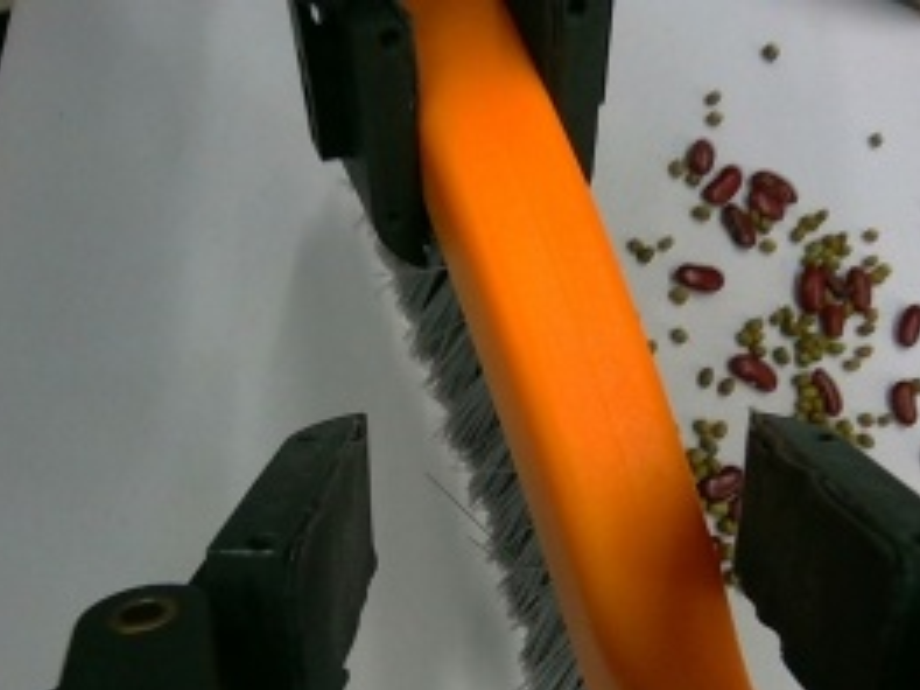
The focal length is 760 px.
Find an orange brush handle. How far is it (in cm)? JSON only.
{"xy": [522, 236], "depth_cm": 8.6}
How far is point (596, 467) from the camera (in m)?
0.08
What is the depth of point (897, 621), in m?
0.07
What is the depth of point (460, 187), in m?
0.10
